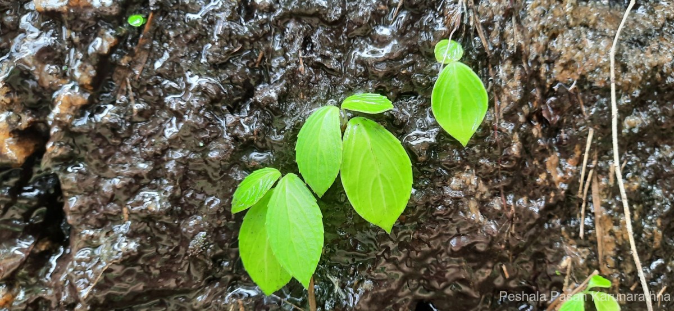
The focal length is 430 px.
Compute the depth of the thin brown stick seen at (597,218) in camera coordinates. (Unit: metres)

0.172 m

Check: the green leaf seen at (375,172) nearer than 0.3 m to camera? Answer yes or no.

yes

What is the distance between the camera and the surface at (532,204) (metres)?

0.173 m

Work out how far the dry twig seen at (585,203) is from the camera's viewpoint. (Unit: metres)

0.172 m

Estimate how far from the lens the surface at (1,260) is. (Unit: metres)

0.163 m

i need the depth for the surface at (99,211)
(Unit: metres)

0.166 m

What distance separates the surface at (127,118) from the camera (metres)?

0.166 m

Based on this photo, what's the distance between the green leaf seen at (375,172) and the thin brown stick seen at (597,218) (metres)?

0.095 m

